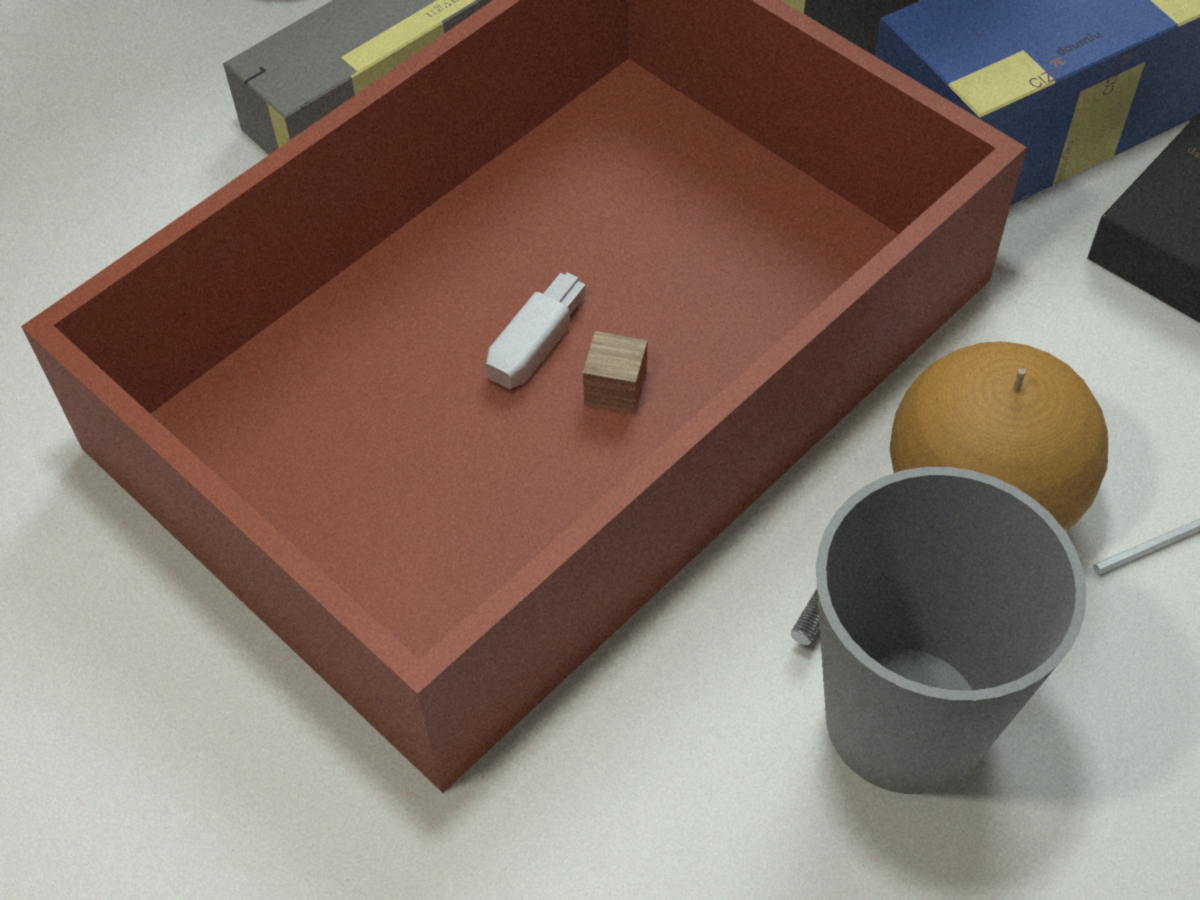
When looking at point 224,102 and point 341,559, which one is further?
point 224,102

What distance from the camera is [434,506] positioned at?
603 millimetres

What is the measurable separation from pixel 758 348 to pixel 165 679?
253 mm

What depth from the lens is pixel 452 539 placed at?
59.5cm

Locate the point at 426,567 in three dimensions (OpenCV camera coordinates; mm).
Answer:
(-62, 42, 589)

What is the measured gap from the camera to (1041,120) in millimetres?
646

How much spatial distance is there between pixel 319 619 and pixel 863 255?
11.00 inches

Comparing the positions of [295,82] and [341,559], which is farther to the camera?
[295,82]

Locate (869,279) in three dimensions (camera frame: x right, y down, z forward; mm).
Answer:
(92, -58, 566)

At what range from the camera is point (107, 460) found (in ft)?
1.973

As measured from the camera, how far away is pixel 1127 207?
0.647 m

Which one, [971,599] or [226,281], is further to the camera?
[226,281]

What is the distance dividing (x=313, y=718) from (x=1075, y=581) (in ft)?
0.835

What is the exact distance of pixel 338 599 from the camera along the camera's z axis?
0.500 meters

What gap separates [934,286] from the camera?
2.015 ft

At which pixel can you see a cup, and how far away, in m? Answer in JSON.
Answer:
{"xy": [939, 620], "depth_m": 0.550}

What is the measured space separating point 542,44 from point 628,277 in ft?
0.344

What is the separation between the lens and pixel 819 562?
18.93 inches
